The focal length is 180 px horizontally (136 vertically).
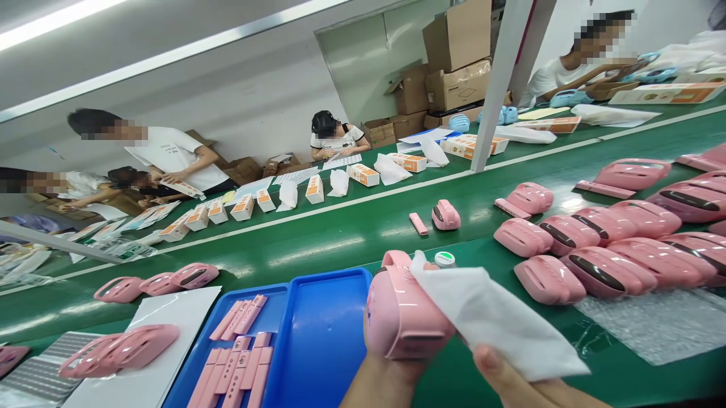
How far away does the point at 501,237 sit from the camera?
0.497m

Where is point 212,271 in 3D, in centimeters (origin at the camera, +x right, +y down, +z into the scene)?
(-57.4, 36.2, 72.1)

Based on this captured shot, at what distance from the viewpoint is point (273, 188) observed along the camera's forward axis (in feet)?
4.300

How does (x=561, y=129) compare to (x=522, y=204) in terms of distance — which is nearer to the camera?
(x=522, y=204)

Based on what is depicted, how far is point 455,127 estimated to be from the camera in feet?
4.147

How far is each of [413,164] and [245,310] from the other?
105.7cm

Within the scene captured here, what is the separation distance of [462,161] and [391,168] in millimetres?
403

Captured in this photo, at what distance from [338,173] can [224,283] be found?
2.841 feet

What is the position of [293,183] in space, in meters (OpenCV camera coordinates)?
(-0.388, -0.183, 1.141)

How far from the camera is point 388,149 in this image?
299.5cm

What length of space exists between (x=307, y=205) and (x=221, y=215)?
1.806 feet

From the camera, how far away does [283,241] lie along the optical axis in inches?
31.25

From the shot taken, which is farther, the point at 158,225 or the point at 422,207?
the point at 158,225

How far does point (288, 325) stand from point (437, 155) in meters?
1.122

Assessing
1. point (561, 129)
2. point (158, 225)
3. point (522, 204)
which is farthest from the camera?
point (158, 225)

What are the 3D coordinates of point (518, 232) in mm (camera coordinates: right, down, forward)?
(436, 98, 469)

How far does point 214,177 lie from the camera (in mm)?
1573

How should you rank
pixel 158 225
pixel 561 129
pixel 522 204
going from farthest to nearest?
pixel 158 225, pixel 561 129, pixel 522 204

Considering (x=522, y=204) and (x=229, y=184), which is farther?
(x=229, y=184)

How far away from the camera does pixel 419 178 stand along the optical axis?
95.7cm

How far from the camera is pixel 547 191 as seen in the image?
0.539 m

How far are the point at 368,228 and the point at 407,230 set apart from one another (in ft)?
0.491

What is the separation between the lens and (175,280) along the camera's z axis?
68.5cm
